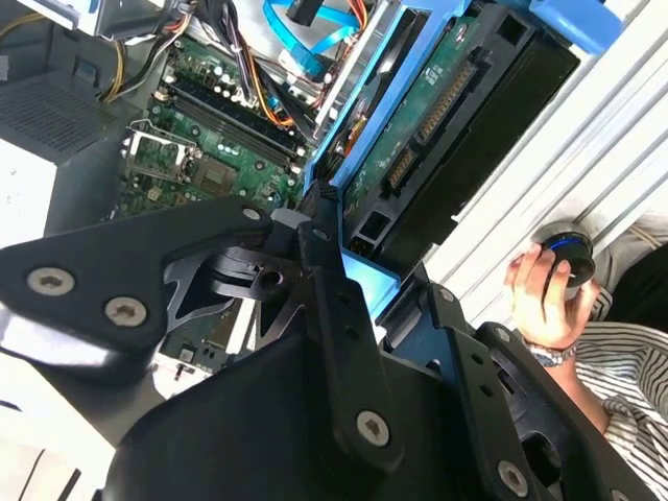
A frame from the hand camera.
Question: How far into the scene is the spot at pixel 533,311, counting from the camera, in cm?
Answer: 49.0

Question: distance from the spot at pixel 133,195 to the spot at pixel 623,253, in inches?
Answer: 32.5

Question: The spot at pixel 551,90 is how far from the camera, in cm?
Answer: 10.4

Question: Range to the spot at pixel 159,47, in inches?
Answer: 15.2

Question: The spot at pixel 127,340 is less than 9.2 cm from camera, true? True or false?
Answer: True.

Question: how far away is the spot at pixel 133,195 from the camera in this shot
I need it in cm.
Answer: 47.9

